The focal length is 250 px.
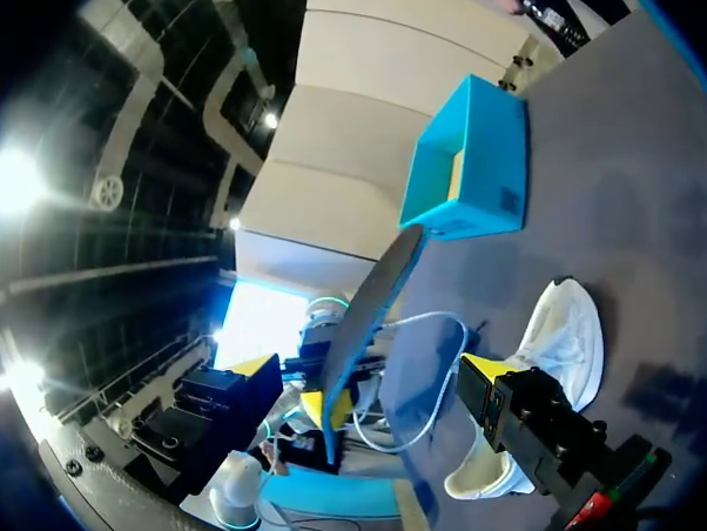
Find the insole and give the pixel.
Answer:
(371, 314)

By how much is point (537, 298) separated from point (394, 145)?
2.013 meters

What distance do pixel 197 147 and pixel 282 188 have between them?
3.003 metres

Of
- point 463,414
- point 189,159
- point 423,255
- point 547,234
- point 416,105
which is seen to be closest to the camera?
point 547,234

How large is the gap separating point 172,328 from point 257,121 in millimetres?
4652

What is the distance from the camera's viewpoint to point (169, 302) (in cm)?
373.3

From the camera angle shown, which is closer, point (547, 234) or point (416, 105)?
point (547, 234)

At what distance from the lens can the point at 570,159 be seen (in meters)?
0.239

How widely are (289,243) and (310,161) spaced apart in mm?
751

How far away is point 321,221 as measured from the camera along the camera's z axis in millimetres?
1862

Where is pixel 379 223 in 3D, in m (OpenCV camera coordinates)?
(0.206, -0.328, 1.915)

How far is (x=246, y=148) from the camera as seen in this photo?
463.3 cm

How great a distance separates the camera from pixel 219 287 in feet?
16.275

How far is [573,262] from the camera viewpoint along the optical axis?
229 mm

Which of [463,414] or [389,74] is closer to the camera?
[463,414]

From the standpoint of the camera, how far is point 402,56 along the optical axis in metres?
1.434

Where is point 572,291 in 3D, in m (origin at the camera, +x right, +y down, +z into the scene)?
(0.233, 0.028, 0.186)

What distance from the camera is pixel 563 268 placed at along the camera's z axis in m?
0.248
